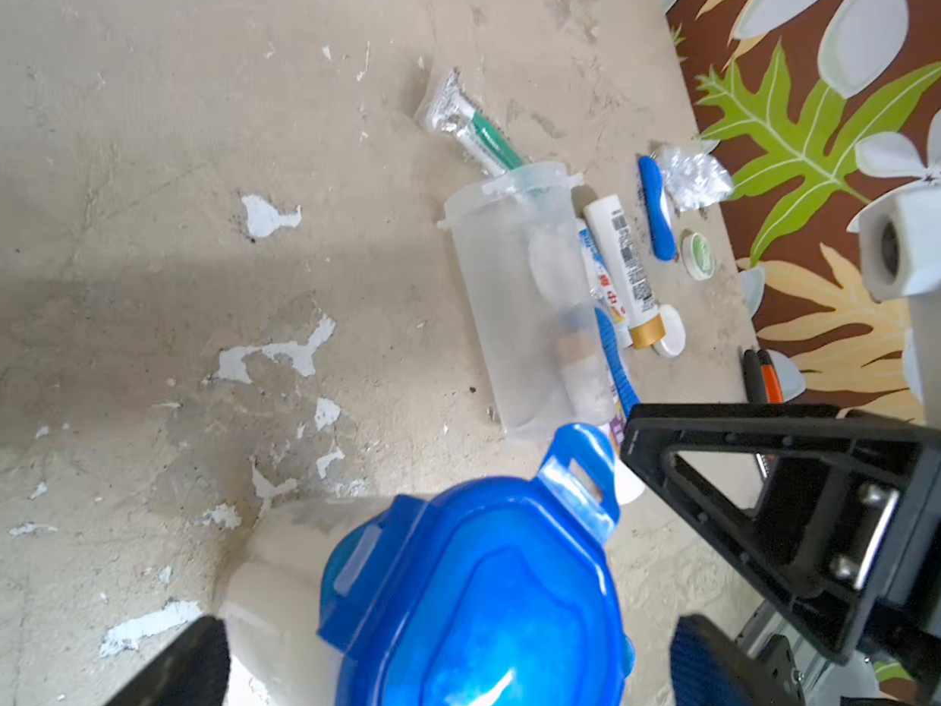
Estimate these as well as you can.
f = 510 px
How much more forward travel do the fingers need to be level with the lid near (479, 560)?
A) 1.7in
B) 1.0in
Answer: B) 1.0in
